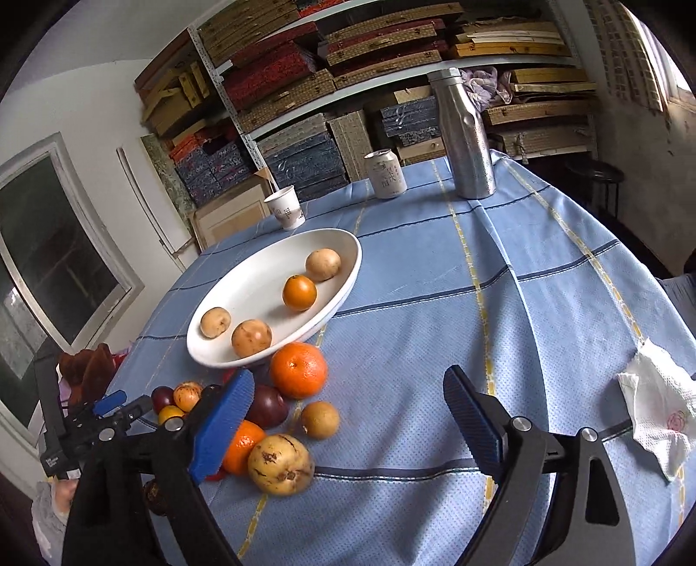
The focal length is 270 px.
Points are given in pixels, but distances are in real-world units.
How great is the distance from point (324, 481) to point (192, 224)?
176.1cm

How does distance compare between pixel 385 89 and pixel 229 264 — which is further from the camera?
pixel 385 89

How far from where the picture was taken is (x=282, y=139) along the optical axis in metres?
1.223

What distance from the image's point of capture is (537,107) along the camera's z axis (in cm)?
76.2

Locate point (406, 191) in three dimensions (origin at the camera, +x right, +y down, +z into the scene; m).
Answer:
(0.112, -0.205, 0.488)

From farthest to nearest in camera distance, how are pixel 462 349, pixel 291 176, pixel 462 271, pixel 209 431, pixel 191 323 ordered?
1. pixel 291 176
2. pixel 191 323
3. pixel 462 271
4. pixel 462 349
5. pixel 209 431

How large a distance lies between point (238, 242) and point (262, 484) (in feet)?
2.136

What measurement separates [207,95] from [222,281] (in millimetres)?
1476

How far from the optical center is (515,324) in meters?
0.174

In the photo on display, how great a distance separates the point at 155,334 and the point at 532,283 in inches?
25.04

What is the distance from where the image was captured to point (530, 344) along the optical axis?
15.7 cm

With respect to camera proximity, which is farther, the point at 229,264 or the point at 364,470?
the point at 229,264

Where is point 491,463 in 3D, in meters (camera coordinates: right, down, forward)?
(0.043, 0.050, 0.061)

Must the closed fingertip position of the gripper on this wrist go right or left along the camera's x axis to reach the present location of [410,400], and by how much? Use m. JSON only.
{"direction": "right", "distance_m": 0.042}

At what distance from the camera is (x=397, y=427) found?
6.55 inches

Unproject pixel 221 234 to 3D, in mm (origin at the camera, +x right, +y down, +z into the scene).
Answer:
(-777, -380, 1464)

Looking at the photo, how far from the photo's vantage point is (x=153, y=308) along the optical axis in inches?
48.17

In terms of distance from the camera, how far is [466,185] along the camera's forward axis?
0.367 meters

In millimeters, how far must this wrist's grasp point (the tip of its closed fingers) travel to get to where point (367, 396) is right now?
79

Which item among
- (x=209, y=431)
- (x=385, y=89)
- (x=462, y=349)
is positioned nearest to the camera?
(x=209, y=431)

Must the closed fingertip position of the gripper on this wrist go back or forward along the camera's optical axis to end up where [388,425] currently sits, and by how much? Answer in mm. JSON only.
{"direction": "forward", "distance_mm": 41}

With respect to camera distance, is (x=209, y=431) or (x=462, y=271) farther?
(x=462, y=271)

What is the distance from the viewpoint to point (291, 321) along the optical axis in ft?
0.962

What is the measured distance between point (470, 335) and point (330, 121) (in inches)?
52.46

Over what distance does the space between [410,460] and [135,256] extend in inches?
64.34

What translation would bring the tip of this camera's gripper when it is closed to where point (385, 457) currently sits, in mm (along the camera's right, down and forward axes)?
(22, 68, 22)

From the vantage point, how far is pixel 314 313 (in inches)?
11.40
